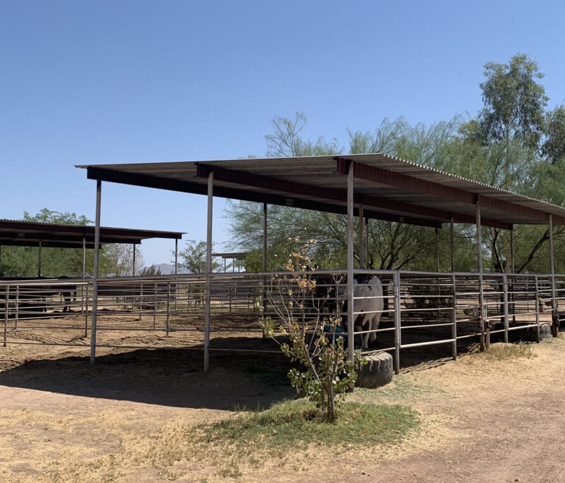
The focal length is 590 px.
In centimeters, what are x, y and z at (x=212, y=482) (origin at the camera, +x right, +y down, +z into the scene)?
(-50, 173, 417)

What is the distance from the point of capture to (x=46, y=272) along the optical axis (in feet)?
106

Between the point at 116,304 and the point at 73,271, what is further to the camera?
the point at 73,271

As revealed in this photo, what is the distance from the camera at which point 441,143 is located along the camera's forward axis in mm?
18226

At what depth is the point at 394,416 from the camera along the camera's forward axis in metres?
6.04

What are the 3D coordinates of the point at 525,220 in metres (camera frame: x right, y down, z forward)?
(6.07, -0.53, 14.86)

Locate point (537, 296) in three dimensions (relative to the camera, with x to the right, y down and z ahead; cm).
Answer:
(541, 118, 1258)

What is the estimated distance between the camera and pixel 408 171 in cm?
867

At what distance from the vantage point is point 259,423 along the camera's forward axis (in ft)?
18.8

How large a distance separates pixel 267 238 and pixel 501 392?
10987 mm

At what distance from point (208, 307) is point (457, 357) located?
176 inches

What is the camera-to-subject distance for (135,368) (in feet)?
30.6

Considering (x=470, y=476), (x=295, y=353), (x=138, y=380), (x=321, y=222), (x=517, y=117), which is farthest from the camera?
(x=517, y=117)

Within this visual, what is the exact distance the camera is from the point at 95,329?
9508mm

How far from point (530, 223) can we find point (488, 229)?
4.46 m

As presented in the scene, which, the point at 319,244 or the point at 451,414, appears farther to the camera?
the point at 319,244

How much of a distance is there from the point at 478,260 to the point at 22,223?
13.9 m

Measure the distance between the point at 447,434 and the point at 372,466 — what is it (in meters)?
1.34

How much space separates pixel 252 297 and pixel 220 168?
150 inches

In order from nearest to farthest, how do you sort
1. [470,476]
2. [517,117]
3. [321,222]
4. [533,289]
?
[470,476] → [533,289] → [321,222] → [517,117]

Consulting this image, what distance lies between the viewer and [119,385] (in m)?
8.24

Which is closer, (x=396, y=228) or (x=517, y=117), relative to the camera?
(x=396, y=228)

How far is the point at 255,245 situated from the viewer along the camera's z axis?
18783 millimetres
